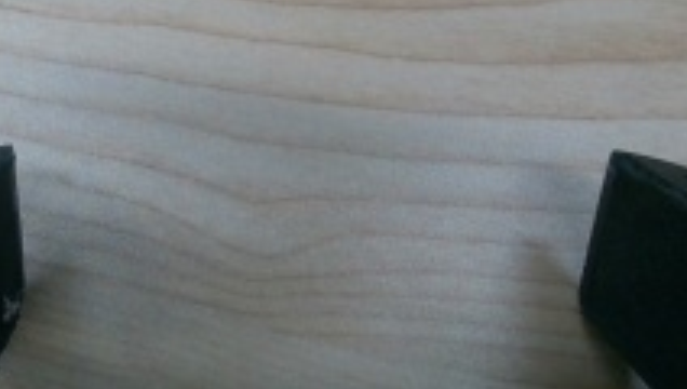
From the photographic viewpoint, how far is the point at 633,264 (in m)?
0.090

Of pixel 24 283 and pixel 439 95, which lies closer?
pixel 24 283

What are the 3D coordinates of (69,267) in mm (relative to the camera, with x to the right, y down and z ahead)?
(-42, 11, 103)

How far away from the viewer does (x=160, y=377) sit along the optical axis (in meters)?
0.099

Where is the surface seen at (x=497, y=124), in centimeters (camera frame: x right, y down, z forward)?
(2.5, -1.2, 12.3)

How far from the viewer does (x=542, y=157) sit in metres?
0.122

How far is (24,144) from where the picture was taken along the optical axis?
11.0cm

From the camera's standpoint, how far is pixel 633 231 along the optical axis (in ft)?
0.292

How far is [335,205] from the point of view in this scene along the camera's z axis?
0.114 m

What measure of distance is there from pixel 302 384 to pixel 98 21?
72 millimetres

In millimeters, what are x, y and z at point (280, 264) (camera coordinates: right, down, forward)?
(-10, 11, 109)

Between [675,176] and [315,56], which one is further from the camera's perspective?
[315,56]

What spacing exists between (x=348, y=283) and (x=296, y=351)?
13mm

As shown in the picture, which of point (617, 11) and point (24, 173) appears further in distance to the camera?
point (617, 11)

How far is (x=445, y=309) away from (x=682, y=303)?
0.035m

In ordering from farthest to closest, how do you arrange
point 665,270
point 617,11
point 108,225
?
point 617,11, point 108,225, point 665,270

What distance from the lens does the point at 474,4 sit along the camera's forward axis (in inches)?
5.23

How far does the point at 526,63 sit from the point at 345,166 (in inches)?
1.53

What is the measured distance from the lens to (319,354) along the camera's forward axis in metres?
0.104

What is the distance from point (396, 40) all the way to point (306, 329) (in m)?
0.054

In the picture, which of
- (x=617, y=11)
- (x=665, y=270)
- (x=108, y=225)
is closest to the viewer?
(x=665, y=270)

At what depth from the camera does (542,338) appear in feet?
0.362

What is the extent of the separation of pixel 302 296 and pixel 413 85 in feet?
0.138
